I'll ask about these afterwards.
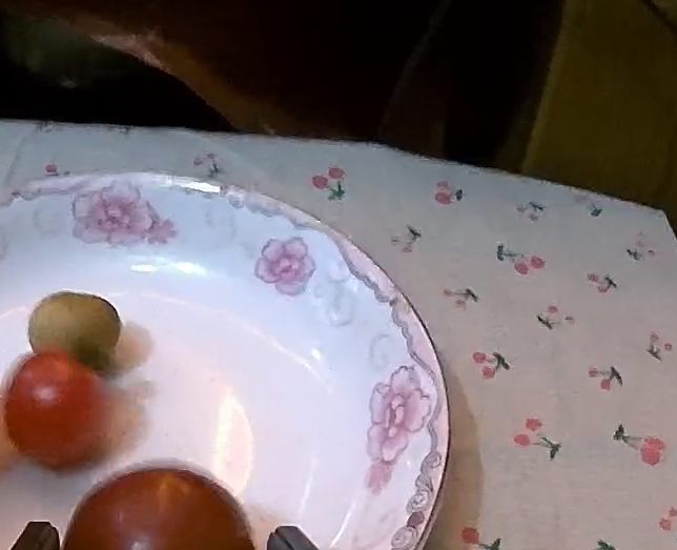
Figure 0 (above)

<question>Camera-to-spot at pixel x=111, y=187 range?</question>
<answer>~0.247 m.</answer>
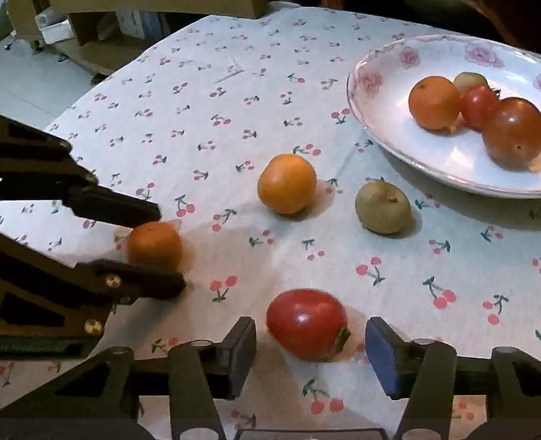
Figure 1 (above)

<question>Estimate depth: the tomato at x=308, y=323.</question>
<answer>~0.130 m.</answer>
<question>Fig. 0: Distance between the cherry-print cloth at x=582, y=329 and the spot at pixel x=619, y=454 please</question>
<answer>~0.052 m.</answer>
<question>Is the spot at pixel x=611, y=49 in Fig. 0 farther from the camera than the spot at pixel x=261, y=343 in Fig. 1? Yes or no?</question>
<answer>Yes.</answer>
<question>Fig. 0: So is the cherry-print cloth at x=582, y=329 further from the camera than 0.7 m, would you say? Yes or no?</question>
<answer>No.</answer>
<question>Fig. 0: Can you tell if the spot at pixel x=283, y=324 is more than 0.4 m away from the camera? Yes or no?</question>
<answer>No.</answer>
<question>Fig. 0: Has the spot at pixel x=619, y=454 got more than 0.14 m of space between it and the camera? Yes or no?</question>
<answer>Yes.</answer>
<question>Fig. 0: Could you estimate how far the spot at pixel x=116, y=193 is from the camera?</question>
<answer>~0.248 m.</answer>
